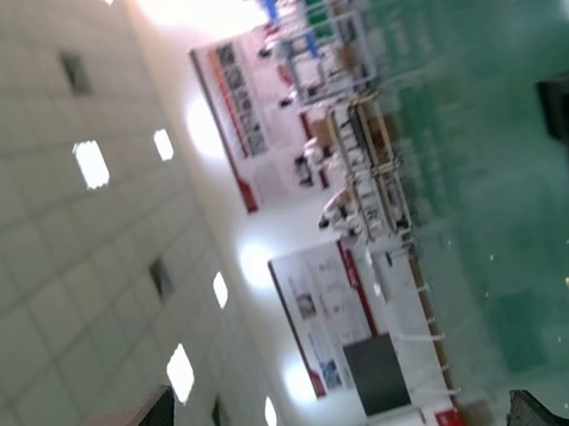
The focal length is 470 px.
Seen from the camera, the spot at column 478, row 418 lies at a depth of 6.2m.
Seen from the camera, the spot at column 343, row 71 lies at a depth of 6.1m.
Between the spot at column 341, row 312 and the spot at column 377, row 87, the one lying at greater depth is the spot at column 341, row 312.
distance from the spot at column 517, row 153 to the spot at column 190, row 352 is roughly 4.7m
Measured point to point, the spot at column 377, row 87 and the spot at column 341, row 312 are 3.7m apart.
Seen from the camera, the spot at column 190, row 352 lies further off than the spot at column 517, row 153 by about 3.3m.
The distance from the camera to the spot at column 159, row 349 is 5.4m.
